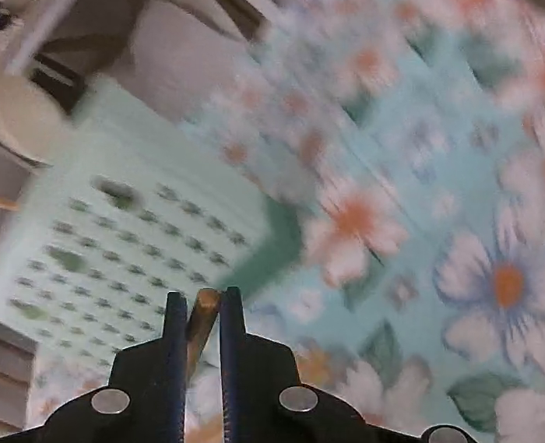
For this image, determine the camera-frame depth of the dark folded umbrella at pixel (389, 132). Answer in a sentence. This image doesn't seem to have a dark folded umbrella in it.
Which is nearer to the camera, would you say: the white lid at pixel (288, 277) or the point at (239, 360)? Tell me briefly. I don't see any white lid in this image.
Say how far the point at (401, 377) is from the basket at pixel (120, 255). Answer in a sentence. The point at (401, 377) and the basket at pixel (120, 255) are 163 millimeters apart.
